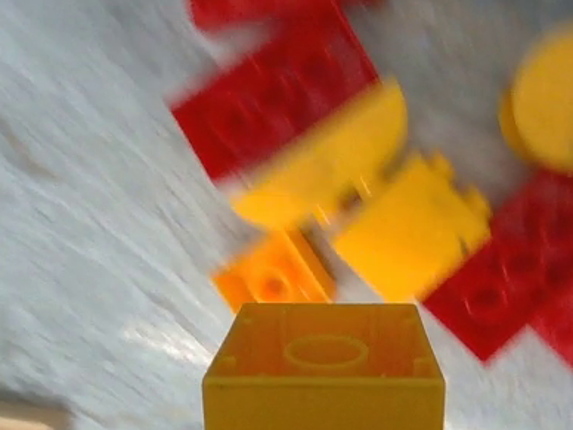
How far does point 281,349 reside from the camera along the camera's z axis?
8.0 centimetres

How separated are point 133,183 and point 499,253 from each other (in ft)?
0.45

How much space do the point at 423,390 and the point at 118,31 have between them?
0.637ft

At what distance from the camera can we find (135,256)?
0.23m

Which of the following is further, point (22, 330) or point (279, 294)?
point (22, 330)

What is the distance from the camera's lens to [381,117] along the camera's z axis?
6.76 inches

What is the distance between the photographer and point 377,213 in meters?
0.17

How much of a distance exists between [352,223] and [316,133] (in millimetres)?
31

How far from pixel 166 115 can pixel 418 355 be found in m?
0.17

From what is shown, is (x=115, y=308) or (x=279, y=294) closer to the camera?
(x=279, y=294)

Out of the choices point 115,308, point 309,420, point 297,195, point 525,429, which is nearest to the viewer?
point 309,420

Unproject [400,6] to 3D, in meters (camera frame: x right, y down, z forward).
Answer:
(0.039, -0.070, 0.198)

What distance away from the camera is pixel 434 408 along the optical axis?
2.64 inches

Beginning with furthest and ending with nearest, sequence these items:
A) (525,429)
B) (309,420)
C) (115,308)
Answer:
1. (115,308)
2. (525,429)
3. (309,420)

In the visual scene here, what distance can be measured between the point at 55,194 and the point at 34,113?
0.106 ft

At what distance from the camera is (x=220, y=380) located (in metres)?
0.07

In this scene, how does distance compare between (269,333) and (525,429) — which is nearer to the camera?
(269,333)

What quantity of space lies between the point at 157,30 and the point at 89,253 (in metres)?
0.09

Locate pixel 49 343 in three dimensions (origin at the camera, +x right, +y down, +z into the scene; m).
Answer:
(-0.098, 0.053, 0.240)

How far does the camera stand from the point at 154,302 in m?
0.23

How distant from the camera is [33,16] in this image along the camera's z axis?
0.748ft

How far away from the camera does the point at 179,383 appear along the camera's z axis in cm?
22.9

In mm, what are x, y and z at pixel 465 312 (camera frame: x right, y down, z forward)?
(58, 31, 181)
